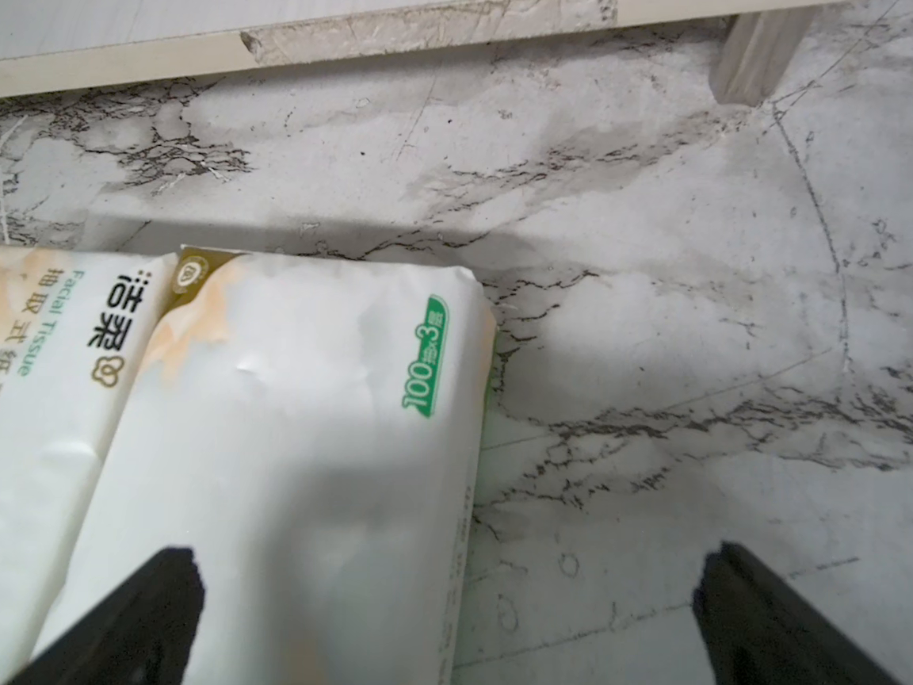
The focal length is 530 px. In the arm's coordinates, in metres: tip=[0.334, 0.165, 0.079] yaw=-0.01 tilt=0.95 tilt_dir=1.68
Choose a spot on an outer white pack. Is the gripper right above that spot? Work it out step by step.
Outer white pack: pixel (296, 440)
Where the gripper would land: (491, 580)
Gap right in the image ≈ -0.038 m
Gap up in the image ≈ 0.027 m
Image right, in the arm's axes = (cos(yaw), sin(yaw)) = (cos(-0.01), sin(-0.01)) = (1.000, -0.010)
Image up, in the arm's axes = (-sin(yaw), cos(yaw)) = (0.010, 1.000)
Move = gap right × image right + gap up × image up = -0.038 × (1.000, -0.010) + 0.027 × (0.010, 1.000) = (-0.038, 0.027) m
Goal = tip + move = (0.334, 0.165) + (-0.038, 0.027) = (0.296, 0.192) m
Length of the move = √((-0.038)² + 0.027²) = 0.047 m
Lined up (within 0.02 m)? 0.047 ≥ 0.02, so no
